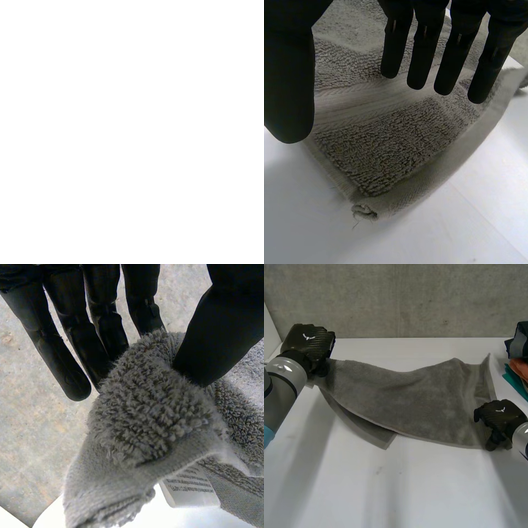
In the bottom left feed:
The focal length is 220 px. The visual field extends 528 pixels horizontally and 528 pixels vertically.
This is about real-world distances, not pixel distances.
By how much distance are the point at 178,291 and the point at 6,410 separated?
0.61m

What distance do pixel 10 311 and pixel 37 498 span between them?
511mm

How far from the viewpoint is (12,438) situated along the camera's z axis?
56.9cm

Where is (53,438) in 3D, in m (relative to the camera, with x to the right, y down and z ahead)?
(-0.218, 0.119, 0.600)

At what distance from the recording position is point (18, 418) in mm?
568

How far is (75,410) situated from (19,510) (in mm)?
320

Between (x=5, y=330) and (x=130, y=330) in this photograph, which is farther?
(x=130, y=330)

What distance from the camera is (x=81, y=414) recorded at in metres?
0.61

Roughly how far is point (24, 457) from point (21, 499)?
0.403 feet

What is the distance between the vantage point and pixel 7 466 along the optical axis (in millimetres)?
573

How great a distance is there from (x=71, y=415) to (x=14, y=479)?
0.757 ft

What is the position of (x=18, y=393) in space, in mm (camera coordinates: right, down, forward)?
(-296, -5, 561)

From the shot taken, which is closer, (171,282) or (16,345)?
(16,345)

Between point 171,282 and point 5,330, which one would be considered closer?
point 5,330

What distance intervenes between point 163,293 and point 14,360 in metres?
0.47

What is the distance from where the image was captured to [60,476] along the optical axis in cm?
61.9

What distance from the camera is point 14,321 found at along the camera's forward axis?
1.777 feet

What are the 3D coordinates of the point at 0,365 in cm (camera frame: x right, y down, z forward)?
(-33.2, -7.7, 54.2)

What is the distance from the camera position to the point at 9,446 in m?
0.57

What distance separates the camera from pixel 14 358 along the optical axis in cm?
54.9

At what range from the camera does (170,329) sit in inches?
27.32
